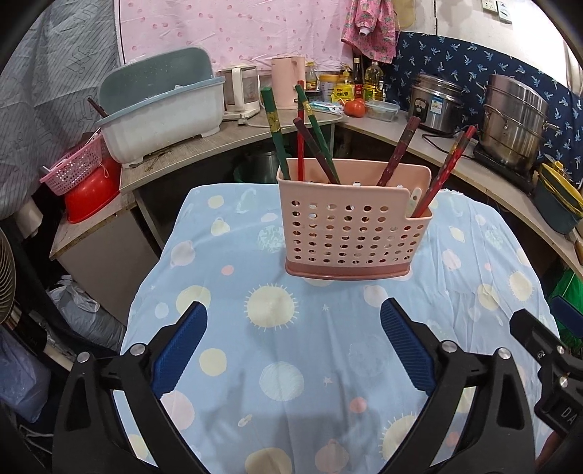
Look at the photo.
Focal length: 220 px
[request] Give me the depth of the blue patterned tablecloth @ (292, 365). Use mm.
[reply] 220
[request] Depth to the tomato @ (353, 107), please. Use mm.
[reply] 829
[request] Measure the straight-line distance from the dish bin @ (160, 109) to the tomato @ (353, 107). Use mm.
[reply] 757
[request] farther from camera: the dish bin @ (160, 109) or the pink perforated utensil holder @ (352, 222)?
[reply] dish bin
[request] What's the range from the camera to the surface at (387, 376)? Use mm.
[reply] 199
